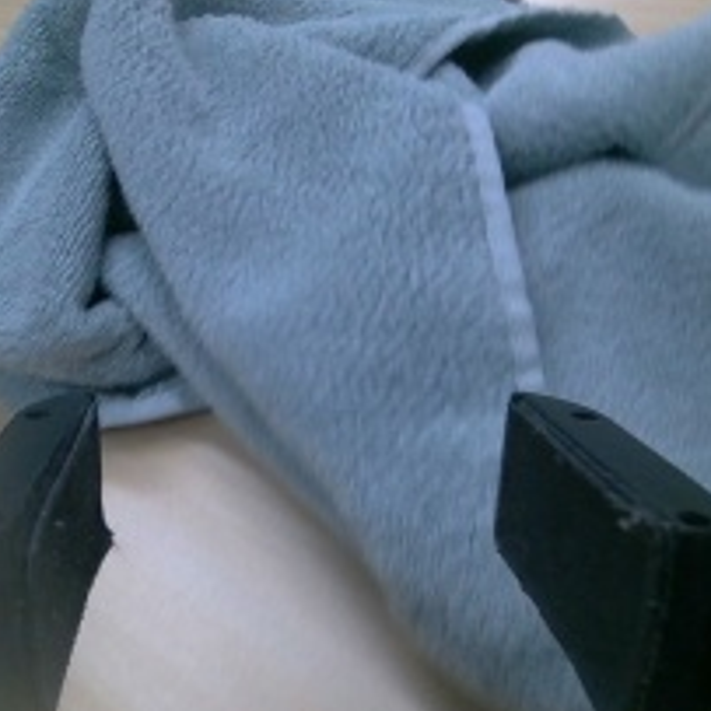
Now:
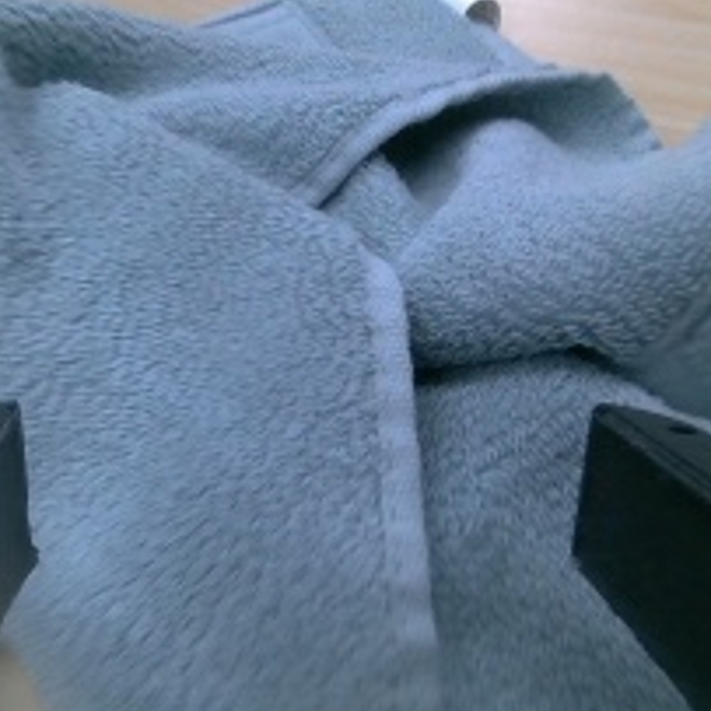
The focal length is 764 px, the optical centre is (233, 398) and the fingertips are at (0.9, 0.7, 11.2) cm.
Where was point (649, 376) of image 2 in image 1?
[667, 165]
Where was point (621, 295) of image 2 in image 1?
[644, 103]
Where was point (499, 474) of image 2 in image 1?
[563, 233]
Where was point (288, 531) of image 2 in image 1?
[418, 256]
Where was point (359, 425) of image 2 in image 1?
[466, 190]
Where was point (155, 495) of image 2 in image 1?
[319, 253]
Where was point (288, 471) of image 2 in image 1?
[414, 221]
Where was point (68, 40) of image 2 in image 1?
out of view
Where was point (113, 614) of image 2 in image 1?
[306, 310]
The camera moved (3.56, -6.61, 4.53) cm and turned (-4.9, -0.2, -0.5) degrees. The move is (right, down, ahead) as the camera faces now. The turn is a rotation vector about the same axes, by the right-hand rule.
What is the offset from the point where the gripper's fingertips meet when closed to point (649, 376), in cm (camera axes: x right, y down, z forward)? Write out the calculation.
In image 1: (667, 165)
Lens distortion: small
Without the rotation = (667, 165) rotated by (4.9, 0.2, 0.5) degrees = (686, 95)
Disparity in y = 95 - 376 = -281 px
Pixels from centre = 95 - 398 = -303 px
Depth = (focal length * move down - pixels from centre * move ahead) / disparity = (764 * (-6.61) - (-303) * 4.53) / (-281) = (-5050.04 - (-1372.59)) / (-281) = -3677.45 / (-281) = 13.1 cm
Right of the camera = (x - centre x) * depth / focal length = (649 - 233) * 13.1 / 764 = 7.1 cm
Down from the camera = (y - centre y) * depth / focal length = (376 - 398) * 13.1 / 764 = -0.4 cm
Offset = (right, down, depth) - fingertips = (7.1, -0.4, 13.1) - (0.9, 0.7, 11.2) = (6.2, -1.1, 1.9) cm
Between the fingers? no
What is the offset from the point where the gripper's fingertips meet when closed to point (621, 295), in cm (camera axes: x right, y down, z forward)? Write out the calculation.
In image 1: (644, 103)
Lens distortion: small
Without the rotation = (644, 103) rotated by (4.9, 0.2, 0.5) degrees = (666, 28)
Disparity in y = 28 - 295 = -267 px
Pixels from centre = 28 - 398 = -370 px
Depth = (focal length * move down - pixels from centre * move ahead) / disparity = (764 * (-6.61) - (-370) * 4.53) / (-267) = (-5050.04 - (-1676.1)) / (-267) = -3373.94 / (-267) = 12.6 cm
Right of the camera = (x - centre x) * depth / focal length = (621 - 233) * 12.6 / 764 = 6.4 cm
Down from the camera = (y - centre y) * depth / focal length = (295 - 398) * 12.6 / 764 = -1.7 cm
Offset = (right, down, depth) - fingertips = (6.4, -1.7, 12.6) - (0.9, 0.7, 11.2) = (5.5, -2.4, 1.4) cm
Between the fingers? no
